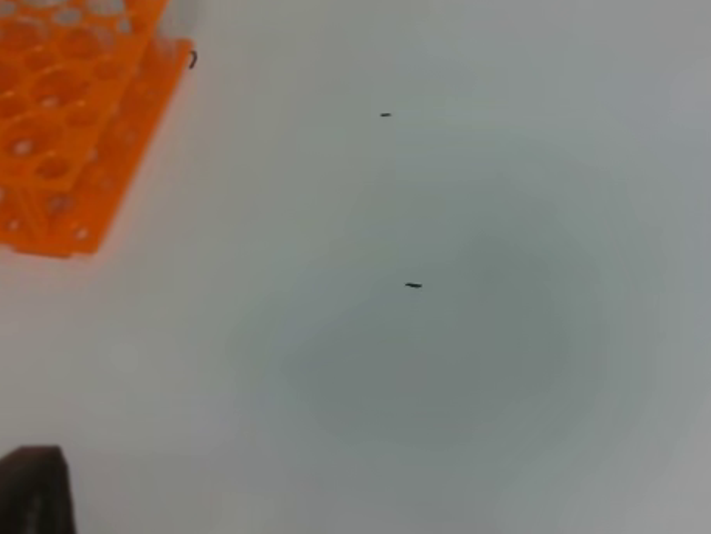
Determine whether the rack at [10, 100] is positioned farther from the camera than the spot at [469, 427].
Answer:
yes
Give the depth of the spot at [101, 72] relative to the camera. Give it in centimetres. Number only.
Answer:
52
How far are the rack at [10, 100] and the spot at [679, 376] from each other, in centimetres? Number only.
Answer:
36
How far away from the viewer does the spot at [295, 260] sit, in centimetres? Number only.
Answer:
49
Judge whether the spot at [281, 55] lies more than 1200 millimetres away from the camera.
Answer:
no
